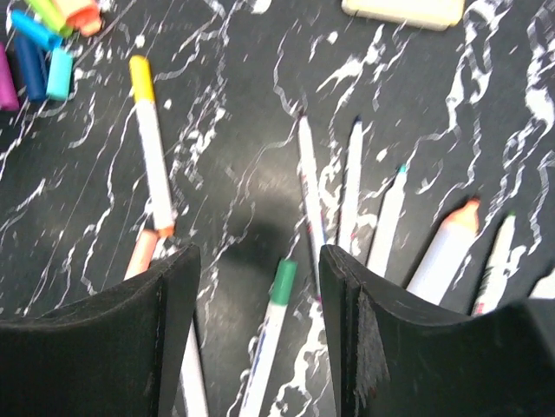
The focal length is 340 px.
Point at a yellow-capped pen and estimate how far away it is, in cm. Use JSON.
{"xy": [141, 78], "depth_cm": 23.0}
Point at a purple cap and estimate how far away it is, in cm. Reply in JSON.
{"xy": [9, 95], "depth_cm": 23.0}
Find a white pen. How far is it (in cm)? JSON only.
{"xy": [351, 182], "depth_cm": 23.4}
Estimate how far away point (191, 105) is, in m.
0.239
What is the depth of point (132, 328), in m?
0.075
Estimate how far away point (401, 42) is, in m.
0.242
